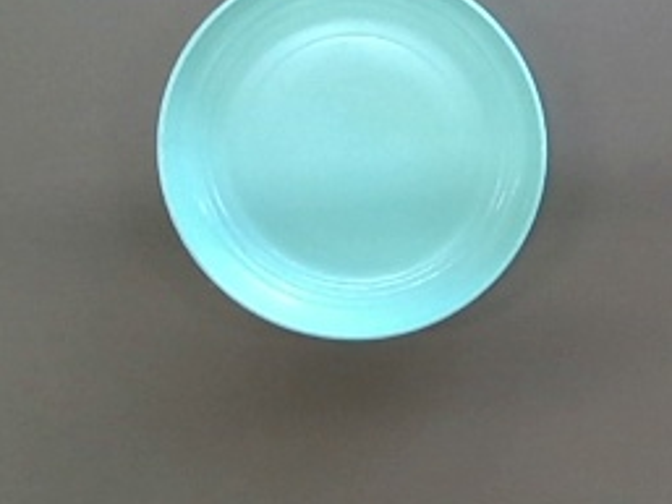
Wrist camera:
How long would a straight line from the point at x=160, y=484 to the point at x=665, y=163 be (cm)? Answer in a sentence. It comes to 33.4 cm.
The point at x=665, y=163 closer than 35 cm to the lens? No.
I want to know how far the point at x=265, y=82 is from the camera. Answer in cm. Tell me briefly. Roughly 53.1 cm.
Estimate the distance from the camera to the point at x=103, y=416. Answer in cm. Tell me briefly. Roughly 58.9 cm from the viewpoint.
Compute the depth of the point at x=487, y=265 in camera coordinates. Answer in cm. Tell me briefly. Estimated at 52.8 cm.
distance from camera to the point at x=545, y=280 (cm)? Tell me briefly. Somewhere near 55.0 cm.
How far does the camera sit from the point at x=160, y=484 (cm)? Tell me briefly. Close to 59.6 cm.
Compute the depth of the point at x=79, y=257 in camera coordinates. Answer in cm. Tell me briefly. Approximately 56.8 cm.
